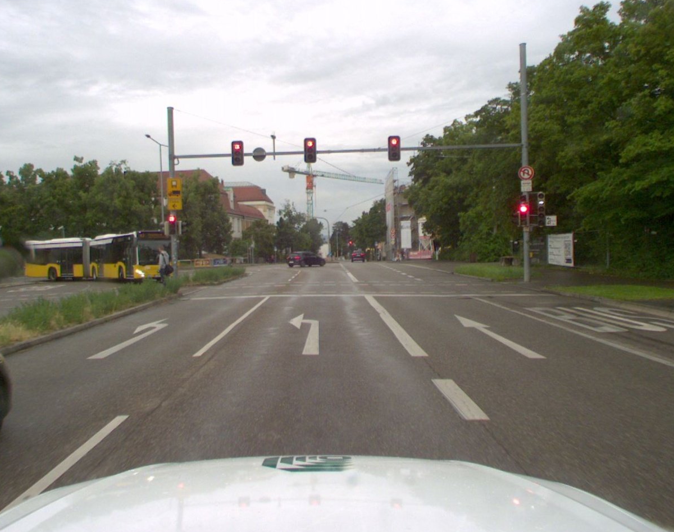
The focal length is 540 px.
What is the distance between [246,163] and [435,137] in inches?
1681

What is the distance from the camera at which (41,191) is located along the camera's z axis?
210 ft

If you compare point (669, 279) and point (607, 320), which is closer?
point (607, 320)

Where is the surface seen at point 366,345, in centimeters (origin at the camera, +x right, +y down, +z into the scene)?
(42, 124, 867)

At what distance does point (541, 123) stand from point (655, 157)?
4689mm

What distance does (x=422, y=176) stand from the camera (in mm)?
61904

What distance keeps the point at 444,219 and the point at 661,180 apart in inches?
1453

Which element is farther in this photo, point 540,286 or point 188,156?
point 188,156

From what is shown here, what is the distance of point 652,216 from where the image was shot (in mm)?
21319

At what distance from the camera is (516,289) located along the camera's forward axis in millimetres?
20313

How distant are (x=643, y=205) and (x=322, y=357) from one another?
17925 millimetres

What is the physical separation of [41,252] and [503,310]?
39206mm

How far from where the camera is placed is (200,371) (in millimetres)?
6730

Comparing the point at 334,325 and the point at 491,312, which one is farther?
the point at 491,312

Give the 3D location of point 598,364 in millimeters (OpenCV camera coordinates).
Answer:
(3381, 1261, 7434)

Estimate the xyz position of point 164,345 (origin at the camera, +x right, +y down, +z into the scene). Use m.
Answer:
(-2.87, 1.29, 8.84)

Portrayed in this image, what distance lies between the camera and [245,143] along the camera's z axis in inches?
898

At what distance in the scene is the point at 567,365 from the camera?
7.38 meters

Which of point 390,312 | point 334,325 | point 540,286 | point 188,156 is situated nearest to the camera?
point 334,325

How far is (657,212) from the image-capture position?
2142cm

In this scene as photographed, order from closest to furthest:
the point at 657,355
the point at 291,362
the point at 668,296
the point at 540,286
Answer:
the point at 291,362
the point at 657,355
the point at 668,296
the point at 540,286

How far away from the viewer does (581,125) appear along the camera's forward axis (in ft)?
91.4

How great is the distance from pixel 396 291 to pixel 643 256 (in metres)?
10.4
